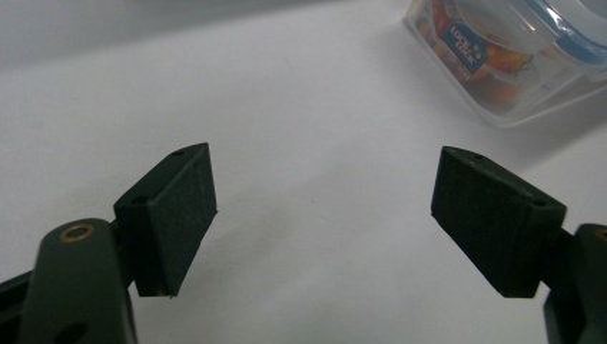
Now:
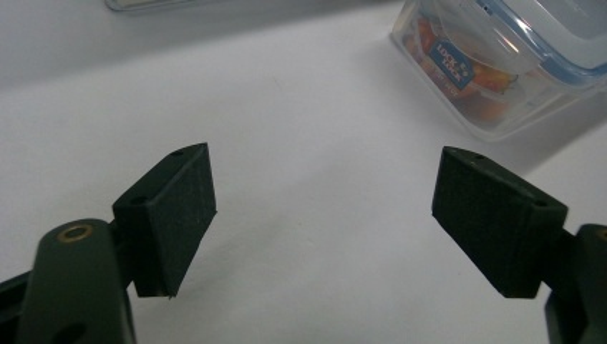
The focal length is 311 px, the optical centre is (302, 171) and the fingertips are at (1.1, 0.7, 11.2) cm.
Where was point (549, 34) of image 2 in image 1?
[567, 12]
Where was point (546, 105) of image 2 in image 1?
[561, 87]
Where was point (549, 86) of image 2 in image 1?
[565, 66]
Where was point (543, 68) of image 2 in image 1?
[559, 45]
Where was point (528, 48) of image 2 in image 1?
[544, 24]
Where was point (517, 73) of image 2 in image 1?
[532, 53]
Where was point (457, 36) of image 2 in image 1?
[471, 16]
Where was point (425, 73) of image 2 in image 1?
[438, 57]
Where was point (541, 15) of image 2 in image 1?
out of view
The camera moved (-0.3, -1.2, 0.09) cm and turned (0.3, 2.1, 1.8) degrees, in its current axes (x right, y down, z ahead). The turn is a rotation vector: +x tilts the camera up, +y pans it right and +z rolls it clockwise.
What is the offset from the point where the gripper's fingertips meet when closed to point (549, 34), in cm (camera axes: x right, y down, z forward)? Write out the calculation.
Match in image 1: (567, 12)
Lens distortion: small
Without the rotation = (567, 12) rotated by (-0.3, -2.1, -1.8) degrees = (542, 11)
Disparity in y = 11 − 34 = -23 px
Pixels from centre = 11 − 171 = -160 px
Depth = (focal length × move down − pixels from centre × move ahead) / disparity = (311 × (-1.2) − (-160) × 0.09) / (-23) = (-373.2 − (-14.4)) / (-23) = -358.8 / (-23) = 15.6 cm
Right of the camera ≈ 12.6 cm
Down from the camera ≈ -6.9 cm
From the fingertips = (right, down, depth) − fingertips = (12.6, -6.9, 15.6) − (1.1, 0.7, 11.2) = (11.5, -7.6, 4.4) cm
Would the fingertips close on that exact spot? no
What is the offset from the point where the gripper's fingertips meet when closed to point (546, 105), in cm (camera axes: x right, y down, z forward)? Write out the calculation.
Match in image 1: (561, 87)
Lens distortion: small
Without the rotation = (561, 87) rotated by (-0.3, -2.1, -1.8) degrees = (539, 83)
Disparity in y = 83 − 105 = -22 px
Pixels from centre = 83 − 171 = -88 px
Depth = (focal length × move down − pixels from centre × move ahead) / disparity = (311 × (-1.2) − (-88) × 0.09) / (-22) = (-373.2 − (-7.92)) / (-22) = -365.28 / (-22) = 16.6 cm
Right of the camera ≈ 13.2 cm
Down from the camera ≈ -3.6 cm
From the fingertips = (right, down, depth) − fingertips = (13.2, -3.6, 16.6) − (1.1, 0.7, 11.2) = (12.1, -4.3, 5.4) cm
Would the fingertips close on that exact spot? no
